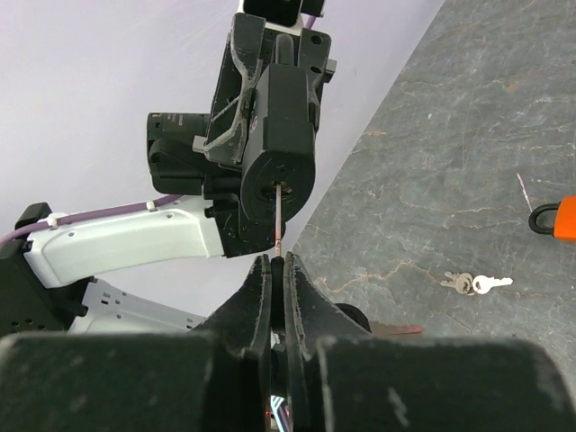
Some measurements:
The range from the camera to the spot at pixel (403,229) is 55 centimetres.
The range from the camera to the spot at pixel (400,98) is 69 centimetres.
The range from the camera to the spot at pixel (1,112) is 61 centimetres.
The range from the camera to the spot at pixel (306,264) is 72 centimetres.
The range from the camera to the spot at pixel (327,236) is 70 centimetres.
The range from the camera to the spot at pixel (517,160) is 45 centimetres.
